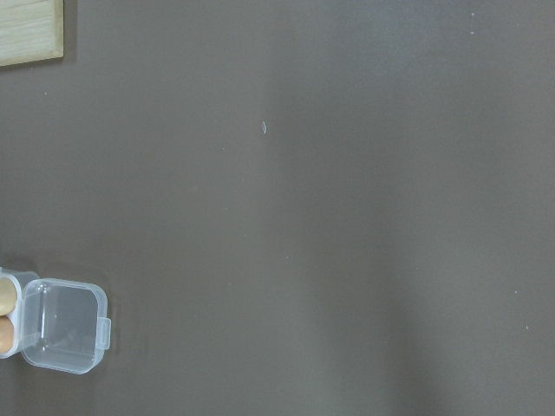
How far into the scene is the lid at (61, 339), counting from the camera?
About 490 mm.
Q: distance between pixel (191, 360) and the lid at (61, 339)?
About 174 mm.
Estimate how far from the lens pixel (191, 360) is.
About 448 mm.
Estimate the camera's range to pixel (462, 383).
About 371 mm.
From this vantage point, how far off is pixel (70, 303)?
About 486 mm.
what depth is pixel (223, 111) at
About 435 mm.
